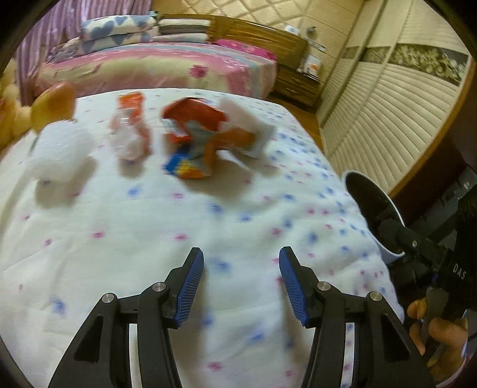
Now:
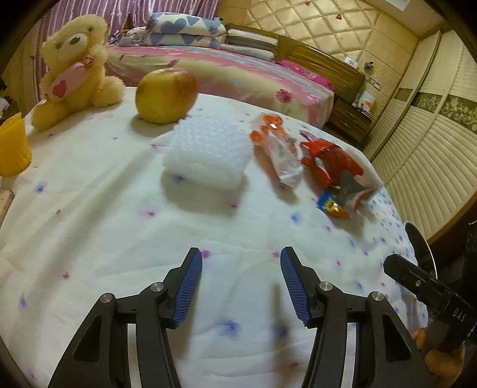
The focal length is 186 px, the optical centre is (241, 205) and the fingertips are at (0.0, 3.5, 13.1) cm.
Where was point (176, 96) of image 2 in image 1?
[50, 111]
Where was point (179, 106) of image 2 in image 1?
[52, 119]
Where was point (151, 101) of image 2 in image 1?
[38, 121]
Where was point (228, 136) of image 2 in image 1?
[66, 135]
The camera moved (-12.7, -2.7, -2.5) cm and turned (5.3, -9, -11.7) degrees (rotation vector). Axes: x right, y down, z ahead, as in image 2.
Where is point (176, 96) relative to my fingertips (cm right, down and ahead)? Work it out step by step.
Match in image 1: (50, 111)
Lens distortion: too large to triangulate
Depth by eye ≈ 20.6 cm
Right of the camera ≈ -8.7 cm
Down from the camera ≈ -14.5 cm
Offset = (right, down, depth) - fingertips = (-8.7, -14.5, 20.6) - (0.0, 3.5, 13.1) = (-8.7, -18.0, 7.5) cm
Between the fingers? no
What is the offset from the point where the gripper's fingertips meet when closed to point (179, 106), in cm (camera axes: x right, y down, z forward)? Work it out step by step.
Match in image 1: (52, 119)
Lens distortion: too large to triangulate
Depth by eye ≈ 22.0 cm
Right of the camera ≈ -8.7 cm
Down from the camera ≈ -13.6 cm
Offset = (right, down, depth) - fingertips = (-8.7, -13.6, 22.0) - (0.0, 3.5, 13.1) = (-8.7, -17.1, 8.9) cm
Between the fingers? no
